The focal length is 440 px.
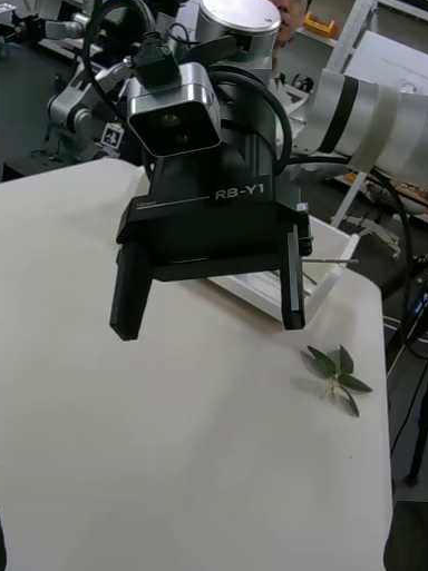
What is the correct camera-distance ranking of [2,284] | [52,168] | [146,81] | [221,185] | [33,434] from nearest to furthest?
1. [146,81]
2. [221,185]
3. [33,434]
4. [2,284]
5. [52,168]

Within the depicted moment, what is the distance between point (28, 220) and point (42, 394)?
0.365 metres

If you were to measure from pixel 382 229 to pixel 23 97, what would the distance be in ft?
11.773

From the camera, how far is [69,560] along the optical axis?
1.000ft

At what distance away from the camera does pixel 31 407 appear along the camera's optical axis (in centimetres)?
40.1

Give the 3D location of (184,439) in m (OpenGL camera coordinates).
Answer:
(-0.030, -0.156, -0.438)

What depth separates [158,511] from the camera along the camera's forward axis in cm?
36.2

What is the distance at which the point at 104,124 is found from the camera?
2119 mm

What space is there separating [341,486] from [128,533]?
24.0 centimetres

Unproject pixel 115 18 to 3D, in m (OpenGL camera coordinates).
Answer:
(-0.445, 1.208, -1.977)

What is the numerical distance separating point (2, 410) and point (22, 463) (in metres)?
0.059

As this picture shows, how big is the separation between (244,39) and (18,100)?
426.6 centimetres

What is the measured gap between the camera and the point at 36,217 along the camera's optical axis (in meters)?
0.708

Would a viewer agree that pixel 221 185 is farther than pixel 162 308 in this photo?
No

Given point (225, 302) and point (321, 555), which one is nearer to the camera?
point (321, 555)

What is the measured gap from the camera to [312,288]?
32.48 inches

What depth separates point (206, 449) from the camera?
43.7 centimetres

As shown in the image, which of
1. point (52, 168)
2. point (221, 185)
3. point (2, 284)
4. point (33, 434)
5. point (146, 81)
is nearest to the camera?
point (146, 81)

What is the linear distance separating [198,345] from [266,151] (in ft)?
1.102

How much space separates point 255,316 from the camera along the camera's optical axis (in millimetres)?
695

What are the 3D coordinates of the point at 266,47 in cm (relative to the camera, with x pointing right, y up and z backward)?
(4.2, 18.8, -35.0)

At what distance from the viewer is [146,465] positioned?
0.395 meters

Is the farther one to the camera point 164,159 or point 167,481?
point 167,481
